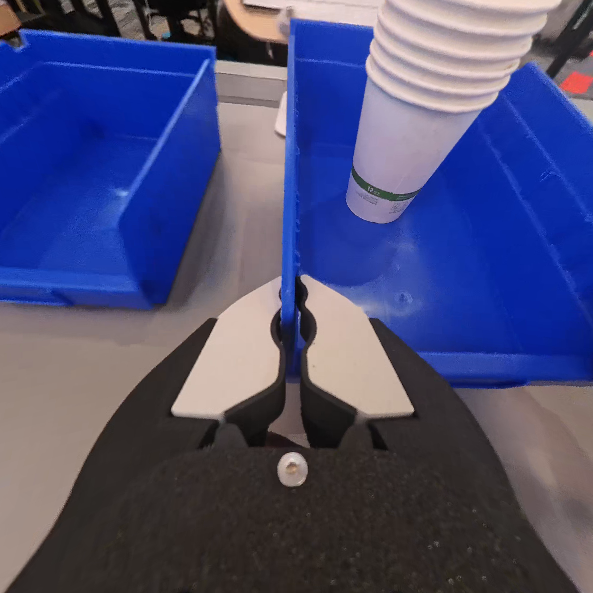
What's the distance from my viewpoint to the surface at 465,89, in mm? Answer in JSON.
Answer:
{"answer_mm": 142}
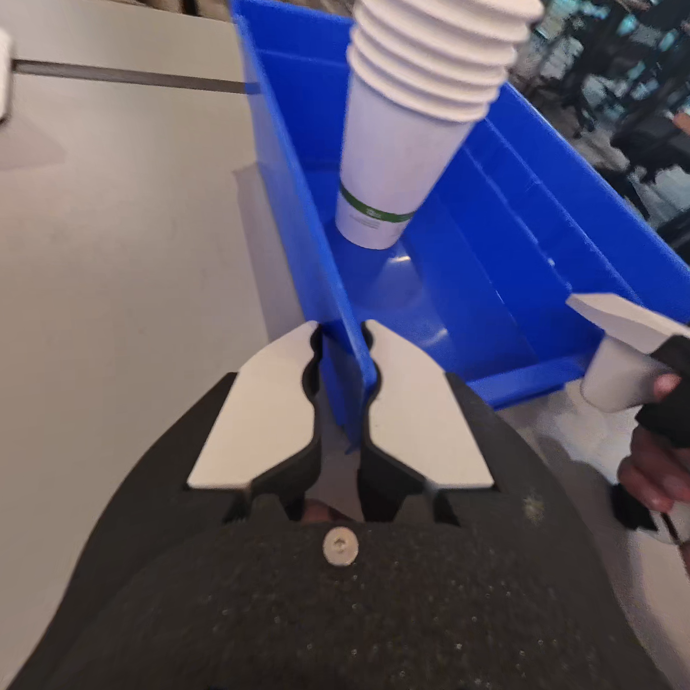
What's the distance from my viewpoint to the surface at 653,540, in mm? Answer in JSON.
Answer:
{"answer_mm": 196}
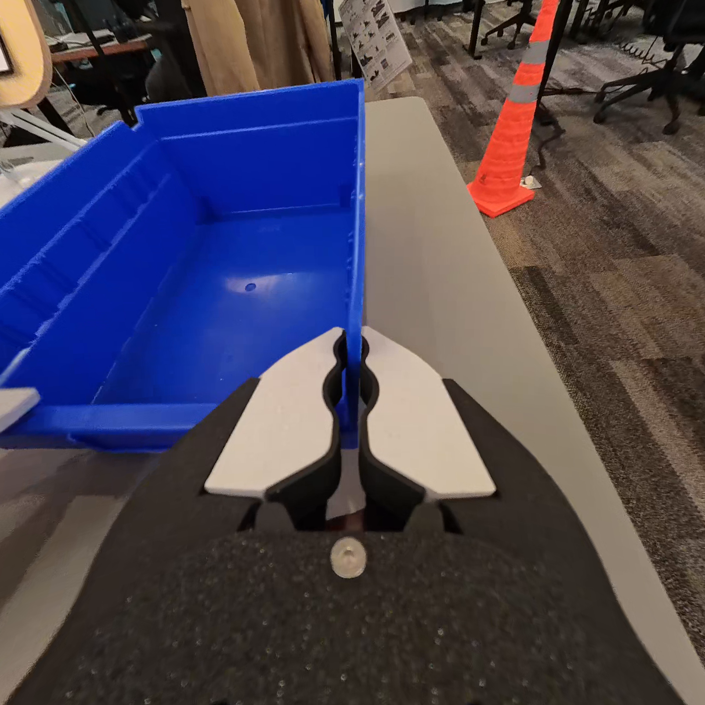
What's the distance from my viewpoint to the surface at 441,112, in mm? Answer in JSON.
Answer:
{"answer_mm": 2339}
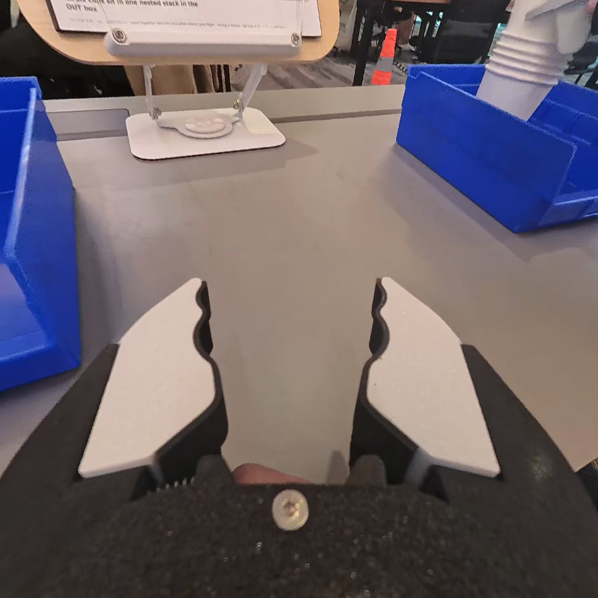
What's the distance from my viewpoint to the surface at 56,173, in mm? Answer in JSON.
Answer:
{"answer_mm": 270}
